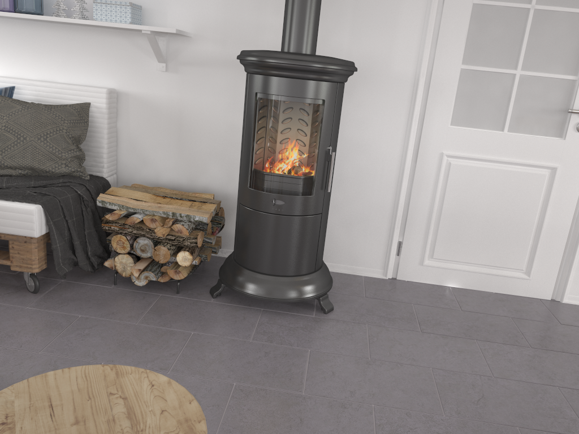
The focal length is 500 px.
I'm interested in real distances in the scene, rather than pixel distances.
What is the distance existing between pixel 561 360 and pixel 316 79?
164 cm

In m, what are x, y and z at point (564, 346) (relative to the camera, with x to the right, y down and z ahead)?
(1.29, 0.61, 2.35)

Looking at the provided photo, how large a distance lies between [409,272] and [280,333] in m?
1.05

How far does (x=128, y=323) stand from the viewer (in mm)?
2165

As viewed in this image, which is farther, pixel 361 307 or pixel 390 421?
pixel 361 307

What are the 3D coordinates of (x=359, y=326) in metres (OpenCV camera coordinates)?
(0.33, 0.51, 2.35)

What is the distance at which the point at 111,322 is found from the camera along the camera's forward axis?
2.16 meters

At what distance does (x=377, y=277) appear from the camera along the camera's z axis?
2940mm

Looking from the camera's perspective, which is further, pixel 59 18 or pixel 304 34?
pixel 59 18

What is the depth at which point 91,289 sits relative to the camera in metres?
2.44

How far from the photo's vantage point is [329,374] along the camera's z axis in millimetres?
1943

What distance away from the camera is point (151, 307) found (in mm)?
2332

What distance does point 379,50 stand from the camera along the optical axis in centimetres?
261

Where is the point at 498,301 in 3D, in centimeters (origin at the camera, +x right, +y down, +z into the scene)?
(116, 47, 279)

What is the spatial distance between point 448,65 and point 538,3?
1.68 feet

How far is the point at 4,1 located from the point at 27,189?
10.3 metres

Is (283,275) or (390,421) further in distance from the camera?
(283,275)

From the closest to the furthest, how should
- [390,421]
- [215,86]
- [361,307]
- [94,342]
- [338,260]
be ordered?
[390,421], [94,342], [361,307], [215,86], [338,260]

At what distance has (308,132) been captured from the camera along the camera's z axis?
220cm

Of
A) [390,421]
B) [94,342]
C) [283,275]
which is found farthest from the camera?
[283,275]

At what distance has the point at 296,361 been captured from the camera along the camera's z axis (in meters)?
2.01

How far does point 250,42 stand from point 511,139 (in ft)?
4.87

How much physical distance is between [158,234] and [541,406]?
1.73 m
